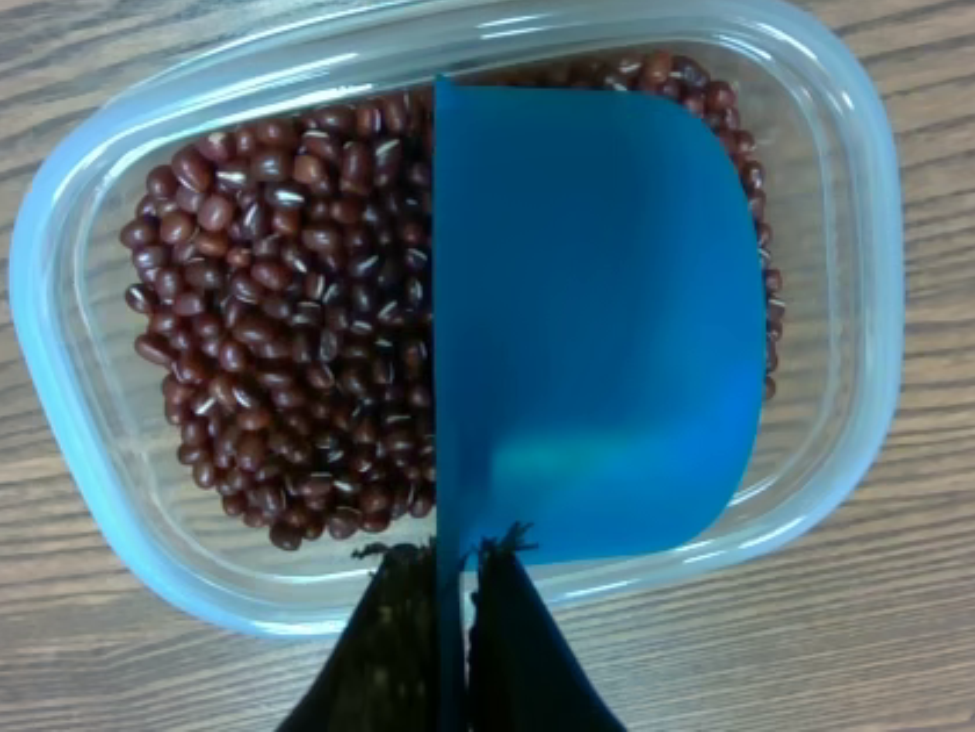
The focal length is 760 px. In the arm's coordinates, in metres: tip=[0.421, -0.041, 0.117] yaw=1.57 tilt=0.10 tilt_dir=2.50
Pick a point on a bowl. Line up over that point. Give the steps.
Bowl: at (254, 589)
Spot straight below the gripper: (453, 366)
Error right in the image ≈ -0.043 m
Error up in the image ≈ -0.044 m
Image right, in the arm's axes = (cos(yaw), sin(yaw)) = (cos(1.57), sin(1.57)) = (0.001, 1.000)
Image up, in the arm's axes = (-sin(yaw), cos(yaw)) = (-1.000, 0.001)
Move = error right × image right + error up × image up = -0.043 × (0.001, 1.000) + (-0.044) × (-1.000, 0.001) = (0.044, -0.043) m
Goal = tip + move = (0.421, -0.041) + (0.044, -0.043) = (0.465, -0.084) m
Distance to move = √(0.044² + (-0.043)²) = 0.062 m
Already lined up (within 0.02 m)? 0.062 ≥ 0.02, so no
